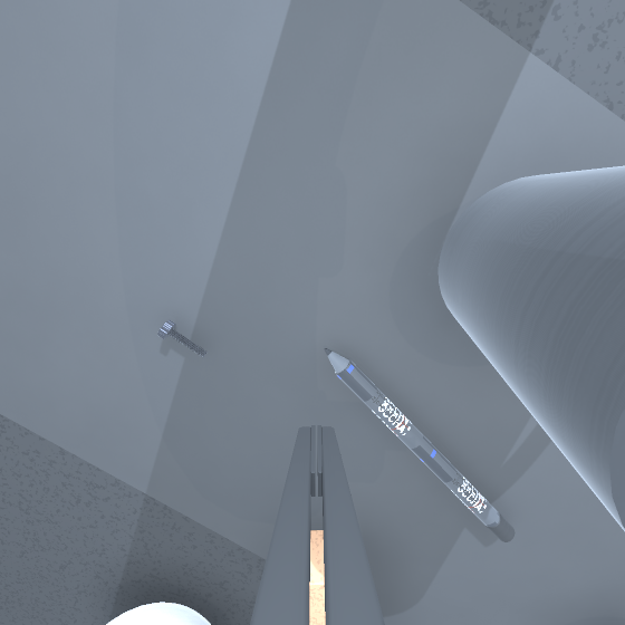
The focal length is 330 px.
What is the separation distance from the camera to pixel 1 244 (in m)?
0.170

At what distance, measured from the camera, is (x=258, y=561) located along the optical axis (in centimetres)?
22.7

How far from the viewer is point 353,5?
12.0 cm

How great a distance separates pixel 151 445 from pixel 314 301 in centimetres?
13.9

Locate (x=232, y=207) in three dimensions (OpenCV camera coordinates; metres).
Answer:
(-0.036, -0.047, 0.149)

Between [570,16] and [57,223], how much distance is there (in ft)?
0.742

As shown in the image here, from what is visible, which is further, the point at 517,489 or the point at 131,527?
the point at 131,527

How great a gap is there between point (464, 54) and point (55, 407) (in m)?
0.274

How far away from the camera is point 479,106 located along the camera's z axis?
4.94 inches

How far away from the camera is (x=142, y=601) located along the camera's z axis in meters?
0.259

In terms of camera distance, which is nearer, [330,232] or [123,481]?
[330,232]

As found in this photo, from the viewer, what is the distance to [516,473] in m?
0.177

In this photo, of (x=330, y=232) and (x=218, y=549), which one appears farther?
(x=218, y=549)

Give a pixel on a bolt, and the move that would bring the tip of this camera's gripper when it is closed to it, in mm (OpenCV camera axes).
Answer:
(183, 339), offset (-67, -39, 26)

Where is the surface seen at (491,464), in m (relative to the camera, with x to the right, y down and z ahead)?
(0.096, 0.081, 0.177)

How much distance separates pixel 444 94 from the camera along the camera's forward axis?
125 mm

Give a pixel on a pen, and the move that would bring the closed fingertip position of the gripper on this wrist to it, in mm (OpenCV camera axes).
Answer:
(420, 445), offset (53, 14, 24)

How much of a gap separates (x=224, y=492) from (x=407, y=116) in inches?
8.86

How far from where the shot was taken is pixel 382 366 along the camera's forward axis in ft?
0.545
